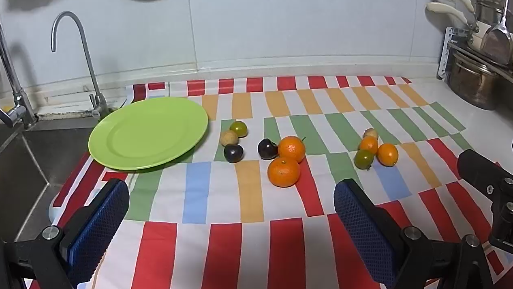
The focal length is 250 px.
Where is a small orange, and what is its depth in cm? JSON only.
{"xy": [291, 147], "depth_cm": 32.7}
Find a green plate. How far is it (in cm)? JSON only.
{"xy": [145, 134], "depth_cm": 42.1}
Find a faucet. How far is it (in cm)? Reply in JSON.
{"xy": [21, 111], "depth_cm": 48.4}
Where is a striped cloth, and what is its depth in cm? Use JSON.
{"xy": [221, 265], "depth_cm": 21.6}
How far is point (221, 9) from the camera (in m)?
0.509
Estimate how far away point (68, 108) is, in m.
0.561
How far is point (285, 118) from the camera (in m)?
0.449
